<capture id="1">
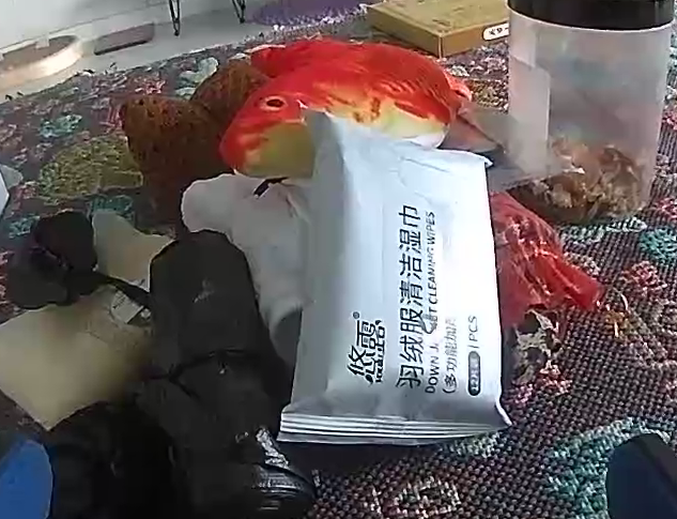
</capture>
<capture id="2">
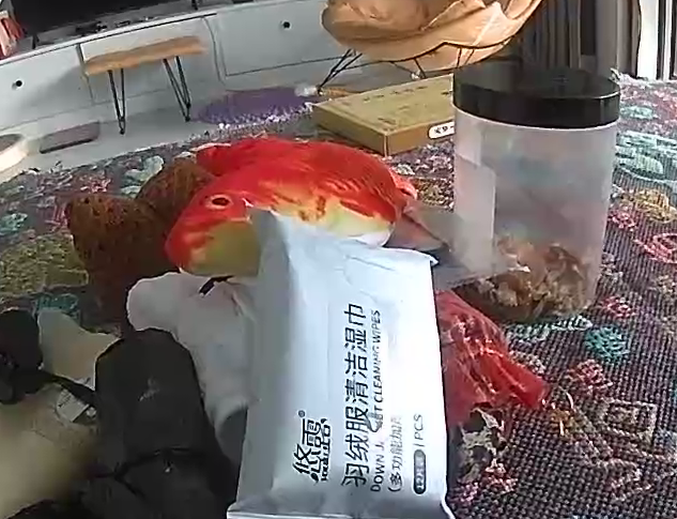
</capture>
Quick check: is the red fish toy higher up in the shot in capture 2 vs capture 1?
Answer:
No
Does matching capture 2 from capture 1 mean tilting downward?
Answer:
No
